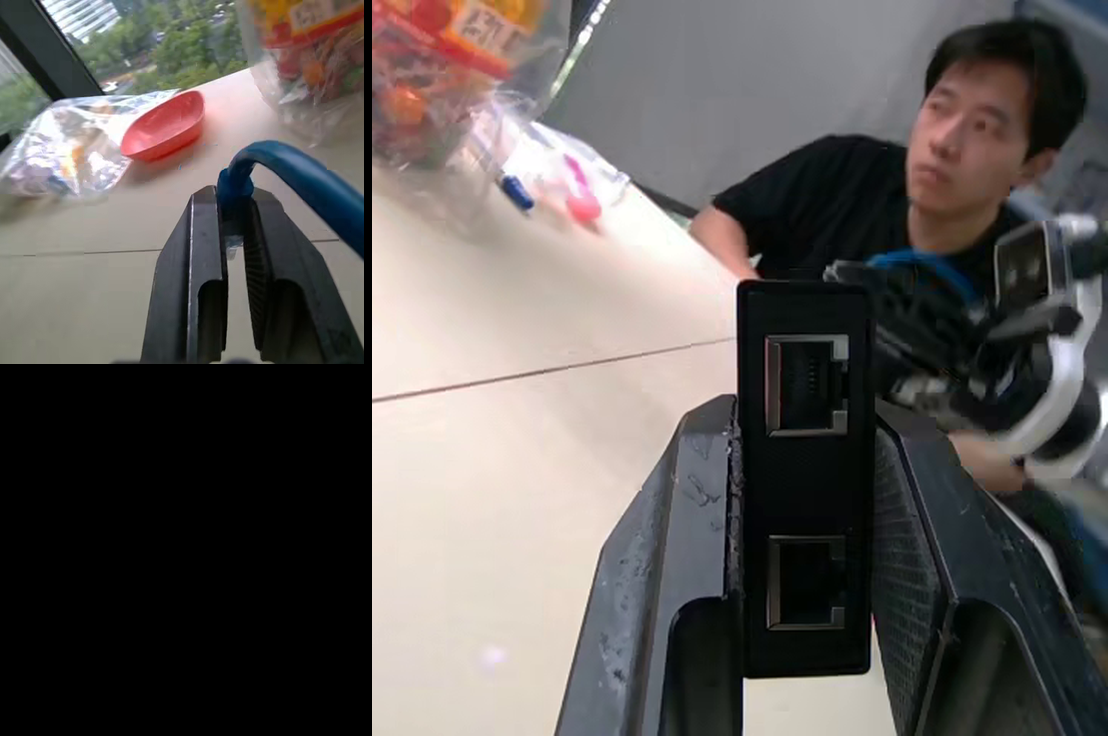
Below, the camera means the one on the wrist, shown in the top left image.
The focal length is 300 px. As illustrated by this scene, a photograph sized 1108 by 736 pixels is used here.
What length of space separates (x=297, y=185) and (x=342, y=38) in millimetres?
286

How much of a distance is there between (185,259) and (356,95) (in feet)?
1.050

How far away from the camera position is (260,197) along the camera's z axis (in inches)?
3.18

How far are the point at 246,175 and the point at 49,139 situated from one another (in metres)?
0.575

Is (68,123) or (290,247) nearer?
(290,247)

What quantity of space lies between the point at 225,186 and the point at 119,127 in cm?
51.3

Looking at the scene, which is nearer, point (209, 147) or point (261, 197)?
point (261, 197)

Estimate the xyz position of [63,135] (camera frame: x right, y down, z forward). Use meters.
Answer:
(-0.226, -0.089, 0.586)

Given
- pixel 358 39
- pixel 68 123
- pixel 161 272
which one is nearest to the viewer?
pixel 161 272

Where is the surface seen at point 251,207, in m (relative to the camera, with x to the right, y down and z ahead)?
(0.019, 0.007, 0.079)

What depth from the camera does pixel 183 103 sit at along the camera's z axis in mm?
520

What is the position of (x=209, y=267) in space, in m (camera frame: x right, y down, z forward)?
(0.006, 0.018, 0.062)

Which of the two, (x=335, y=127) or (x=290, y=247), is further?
(x=335, y=127)

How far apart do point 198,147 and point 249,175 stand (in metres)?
0.358

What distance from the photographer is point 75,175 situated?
522 millimetres

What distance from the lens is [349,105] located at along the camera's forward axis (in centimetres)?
30.1

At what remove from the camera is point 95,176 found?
50.2 cm

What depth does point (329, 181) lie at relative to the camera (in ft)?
0.168

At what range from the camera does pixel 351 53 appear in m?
0.281

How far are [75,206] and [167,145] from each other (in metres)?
0.191

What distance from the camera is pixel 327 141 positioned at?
0.938 feet

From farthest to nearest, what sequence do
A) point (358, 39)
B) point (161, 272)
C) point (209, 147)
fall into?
point (209, 147) → point (358, 39) → point (161, 272)

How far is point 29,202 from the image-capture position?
630mm
